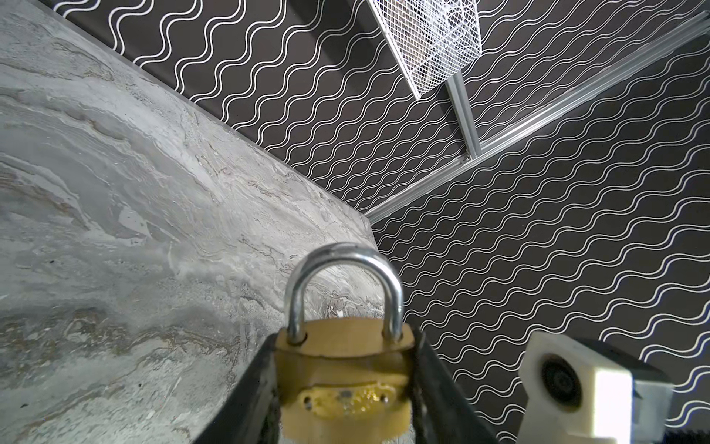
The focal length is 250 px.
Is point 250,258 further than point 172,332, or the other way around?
point 250,258

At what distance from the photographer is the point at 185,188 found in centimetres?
33.0

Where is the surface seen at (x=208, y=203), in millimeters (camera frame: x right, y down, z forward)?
(-197, -6, 349)

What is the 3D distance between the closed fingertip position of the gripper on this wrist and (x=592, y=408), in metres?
0.107

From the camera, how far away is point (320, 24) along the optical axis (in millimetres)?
412

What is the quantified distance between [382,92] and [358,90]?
0.187 ft

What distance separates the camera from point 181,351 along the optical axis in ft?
0.800

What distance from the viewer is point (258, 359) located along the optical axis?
0.073 metres

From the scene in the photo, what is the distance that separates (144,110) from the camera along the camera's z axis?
0.331 m

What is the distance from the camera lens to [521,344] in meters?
0.583

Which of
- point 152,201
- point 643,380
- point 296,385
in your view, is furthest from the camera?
point 152,201

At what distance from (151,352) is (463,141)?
780mm

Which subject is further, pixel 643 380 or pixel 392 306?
pixel 643 380

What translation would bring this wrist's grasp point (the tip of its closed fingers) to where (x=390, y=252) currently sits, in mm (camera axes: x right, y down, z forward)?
(145, 92, 765)

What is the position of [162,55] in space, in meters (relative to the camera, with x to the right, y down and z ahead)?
(-0.286, -0.218, 0.381)

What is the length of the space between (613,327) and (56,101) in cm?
93.8

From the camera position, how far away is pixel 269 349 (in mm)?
78

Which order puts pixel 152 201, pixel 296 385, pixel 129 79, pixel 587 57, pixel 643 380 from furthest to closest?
pixel 587 57 > pixel 129 79 > pixel 152 201 > pixel 643 380 > pixel 296 385

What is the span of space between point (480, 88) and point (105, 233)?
0.727 m

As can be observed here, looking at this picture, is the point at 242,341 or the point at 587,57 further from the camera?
the point at 587,57

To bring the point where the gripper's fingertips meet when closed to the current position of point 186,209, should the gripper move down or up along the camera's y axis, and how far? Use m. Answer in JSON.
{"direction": "up", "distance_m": 0.048}

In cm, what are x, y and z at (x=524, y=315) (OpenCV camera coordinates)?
(42.2, 24.2, 59.7)

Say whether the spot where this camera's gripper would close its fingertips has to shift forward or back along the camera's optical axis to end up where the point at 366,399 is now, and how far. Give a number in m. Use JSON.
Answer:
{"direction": "back", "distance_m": 0.020}

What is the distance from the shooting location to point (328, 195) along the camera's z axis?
0.688 meters

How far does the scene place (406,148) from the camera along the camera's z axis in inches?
27.86

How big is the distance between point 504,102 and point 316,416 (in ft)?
2.592

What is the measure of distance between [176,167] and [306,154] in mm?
321
